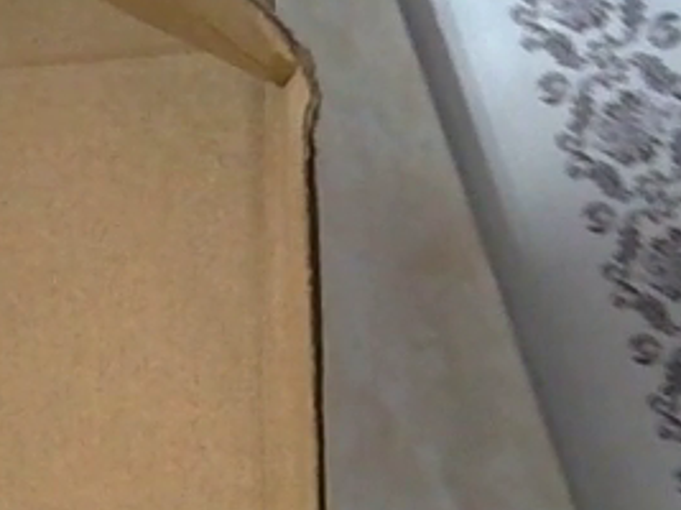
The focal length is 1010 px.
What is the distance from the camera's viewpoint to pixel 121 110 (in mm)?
129

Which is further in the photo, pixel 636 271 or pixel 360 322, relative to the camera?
pixel 636 271

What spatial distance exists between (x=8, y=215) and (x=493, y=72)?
0.35 meters

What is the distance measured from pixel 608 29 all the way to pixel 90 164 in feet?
1.09

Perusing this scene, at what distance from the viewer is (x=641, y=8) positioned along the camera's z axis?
1.345ft

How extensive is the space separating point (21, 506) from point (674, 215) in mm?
329

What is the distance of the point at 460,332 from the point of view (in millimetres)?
425

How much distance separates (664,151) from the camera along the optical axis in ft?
1.35

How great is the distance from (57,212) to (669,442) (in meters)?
0.36

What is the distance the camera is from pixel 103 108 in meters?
0.13

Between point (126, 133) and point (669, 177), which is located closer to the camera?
point (126, 133)

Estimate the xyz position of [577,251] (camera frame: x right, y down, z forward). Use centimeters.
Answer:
(10.4, -0.1, 44.8)

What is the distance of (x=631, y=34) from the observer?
414 mm

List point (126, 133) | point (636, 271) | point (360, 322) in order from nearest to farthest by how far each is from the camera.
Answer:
1. point (126, 133)
2. point (360, 322)
3. point (636, 271)

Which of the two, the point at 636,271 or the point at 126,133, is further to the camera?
the point at 636,271

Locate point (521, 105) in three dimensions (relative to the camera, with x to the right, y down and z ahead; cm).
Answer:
(8.1, -6.6, 45.6)

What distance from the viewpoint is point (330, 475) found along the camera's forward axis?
362mm

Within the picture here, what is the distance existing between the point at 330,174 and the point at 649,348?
0.510ft

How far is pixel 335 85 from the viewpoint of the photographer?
0.42m

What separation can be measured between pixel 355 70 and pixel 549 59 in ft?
0.28

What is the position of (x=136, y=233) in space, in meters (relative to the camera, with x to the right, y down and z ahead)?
(-0.026, -0.003, 0.128)

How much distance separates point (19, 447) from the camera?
0.467 feet

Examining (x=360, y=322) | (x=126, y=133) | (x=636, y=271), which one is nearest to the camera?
(x=126, y=133)
